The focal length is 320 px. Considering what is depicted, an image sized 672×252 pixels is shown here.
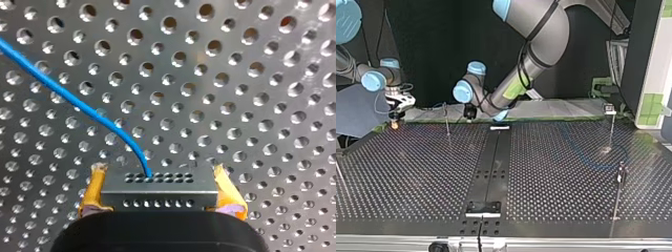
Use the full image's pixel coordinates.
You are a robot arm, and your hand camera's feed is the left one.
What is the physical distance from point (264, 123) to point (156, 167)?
8.0 centimetres

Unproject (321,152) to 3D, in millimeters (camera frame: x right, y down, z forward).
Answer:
(104, 18, 220)

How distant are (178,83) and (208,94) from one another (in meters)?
0.02

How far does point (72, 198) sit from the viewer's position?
246 mm

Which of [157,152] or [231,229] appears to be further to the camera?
[157,152]

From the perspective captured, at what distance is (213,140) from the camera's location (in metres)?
0.21

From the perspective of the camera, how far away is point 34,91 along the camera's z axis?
198 mm

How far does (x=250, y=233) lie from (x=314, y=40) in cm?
13.7

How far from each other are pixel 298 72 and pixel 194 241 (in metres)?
0.15

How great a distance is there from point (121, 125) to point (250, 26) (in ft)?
0.33

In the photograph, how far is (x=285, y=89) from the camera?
0.20 m

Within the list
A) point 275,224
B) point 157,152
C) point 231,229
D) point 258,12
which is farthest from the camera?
point 275,224

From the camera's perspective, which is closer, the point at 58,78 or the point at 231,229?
the point at 231,229

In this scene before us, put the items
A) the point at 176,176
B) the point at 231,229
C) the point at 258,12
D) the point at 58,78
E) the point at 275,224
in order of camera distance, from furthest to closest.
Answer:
the point at 275,224 → the point at 58,78 → the point at 258,12 → the point at 176,176 → the point at 231,229

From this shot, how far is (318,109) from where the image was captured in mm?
203

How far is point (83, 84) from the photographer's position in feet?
0.65

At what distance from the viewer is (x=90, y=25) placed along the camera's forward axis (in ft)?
0.58

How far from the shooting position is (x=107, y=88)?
0.20m

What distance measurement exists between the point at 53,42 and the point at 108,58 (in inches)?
1.29

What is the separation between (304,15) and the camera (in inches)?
6.83

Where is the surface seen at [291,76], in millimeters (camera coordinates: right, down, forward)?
(72, -29, 191)

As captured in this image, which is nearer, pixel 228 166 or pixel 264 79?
pixel 264 79

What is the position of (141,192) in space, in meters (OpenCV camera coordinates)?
(-0.009, 0.023, 0.107)
